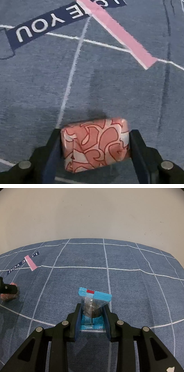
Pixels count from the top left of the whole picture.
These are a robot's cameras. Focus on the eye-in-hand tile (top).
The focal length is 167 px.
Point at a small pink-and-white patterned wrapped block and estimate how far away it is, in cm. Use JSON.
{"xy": [96, 145], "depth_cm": 10.4}
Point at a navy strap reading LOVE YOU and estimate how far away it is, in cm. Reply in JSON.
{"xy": [69, 18], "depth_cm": 16.4}
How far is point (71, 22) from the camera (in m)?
0.163
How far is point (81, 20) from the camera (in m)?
0.165
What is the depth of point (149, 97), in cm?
14.8
